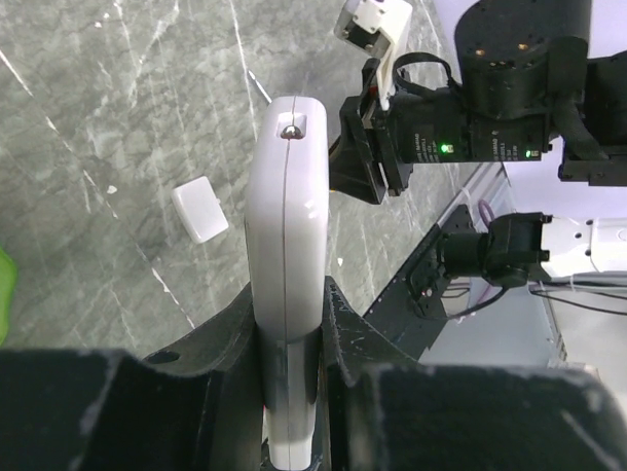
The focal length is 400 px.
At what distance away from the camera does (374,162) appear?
33.7cm

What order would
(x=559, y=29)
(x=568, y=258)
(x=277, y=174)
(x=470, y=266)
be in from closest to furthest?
(x=277, y=174)
(x=559, y=29)
(x=568, y=258)
(x=470, y=266)

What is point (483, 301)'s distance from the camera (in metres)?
0.668

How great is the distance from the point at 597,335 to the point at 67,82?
114.6 cm

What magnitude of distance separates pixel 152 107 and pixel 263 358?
27.7cm

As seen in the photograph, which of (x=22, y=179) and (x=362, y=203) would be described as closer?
(x=22, y=179)

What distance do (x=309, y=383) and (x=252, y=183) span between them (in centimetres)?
6.0

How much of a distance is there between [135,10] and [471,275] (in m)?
0.490

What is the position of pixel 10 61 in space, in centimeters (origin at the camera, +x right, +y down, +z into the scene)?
(-19.3, -11.1, 25.4)

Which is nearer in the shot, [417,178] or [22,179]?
[22,179]

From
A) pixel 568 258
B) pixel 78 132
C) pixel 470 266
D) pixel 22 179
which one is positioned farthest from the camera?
pixel 470 266

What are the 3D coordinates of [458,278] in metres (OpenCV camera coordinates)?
(0.224, 0.066, 0.619)

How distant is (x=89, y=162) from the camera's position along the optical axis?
11.11 inches

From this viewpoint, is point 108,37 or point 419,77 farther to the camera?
point 419,77

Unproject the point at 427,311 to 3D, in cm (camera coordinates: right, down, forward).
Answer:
(15.4, 10.2, 54.5)

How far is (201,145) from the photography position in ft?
1.124

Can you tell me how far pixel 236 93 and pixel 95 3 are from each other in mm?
125

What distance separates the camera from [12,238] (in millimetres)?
250

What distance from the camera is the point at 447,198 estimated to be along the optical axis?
0.621 metres

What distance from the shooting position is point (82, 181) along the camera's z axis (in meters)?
0.278

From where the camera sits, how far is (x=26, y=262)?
25.3 cm

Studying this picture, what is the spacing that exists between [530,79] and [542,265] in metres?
0.290

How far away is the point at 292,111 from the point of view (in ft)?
0.332
